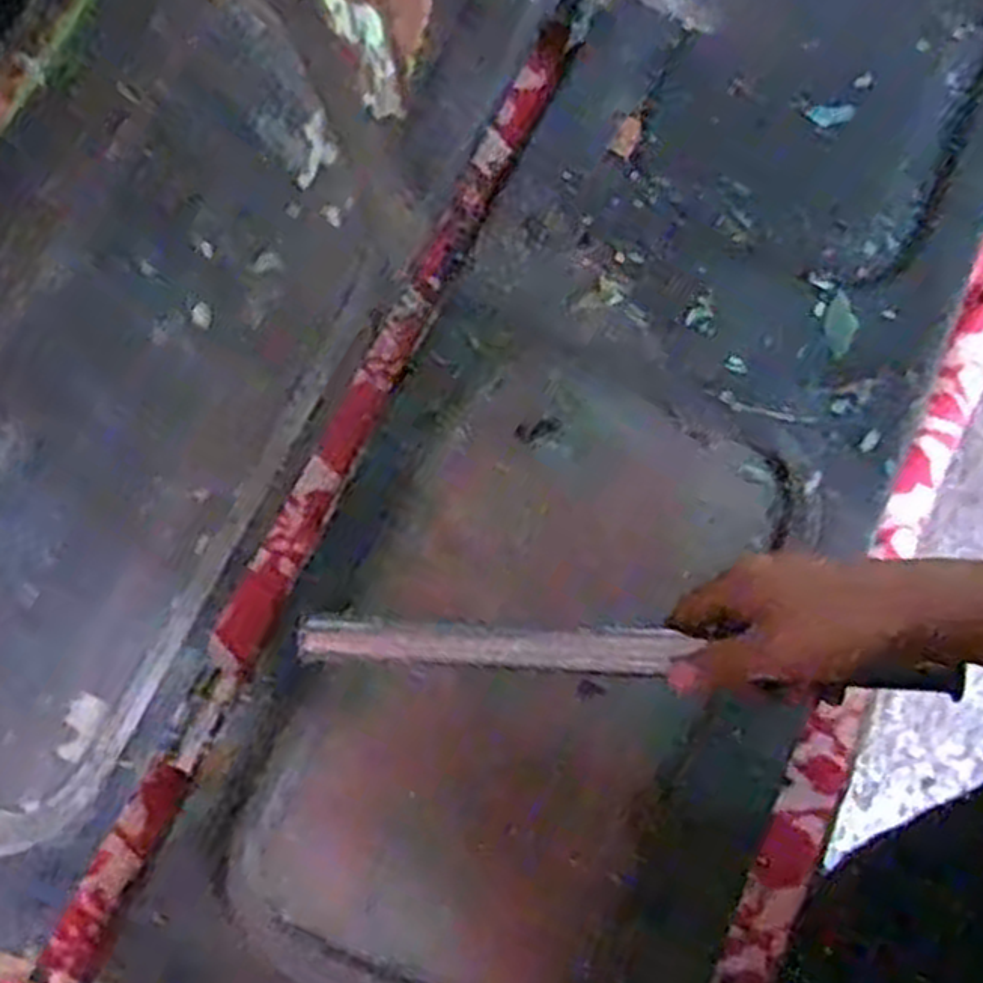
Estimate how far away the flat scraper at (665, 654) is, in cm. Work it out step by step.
Opposite edges: (297, 636), (965, 671)
Actual size ≈ 33.6 cm
Size in pixels = √((965 − 297)² + (671 − 636)²) = 669 px
Focal length ≈ 1180 px
Depth = focal length × actual size ÷ size in pixels = 1180 × 33.6 ÷ 669 = 59.3 cm
